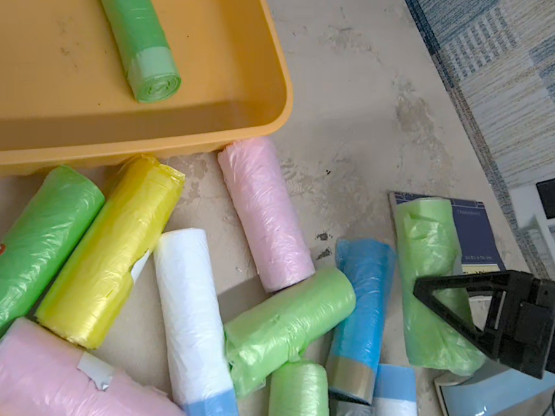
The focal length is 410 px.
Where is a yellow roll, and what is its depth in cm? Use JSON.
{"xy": [83, 302], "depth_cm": 27.2}
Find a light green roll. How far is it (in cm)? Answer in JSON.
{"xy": [271, 333], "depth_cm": 32.4}
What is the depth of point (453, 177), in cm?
59.2
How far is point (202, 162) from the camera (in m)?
0.386
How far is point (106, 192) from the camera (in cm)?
32.7
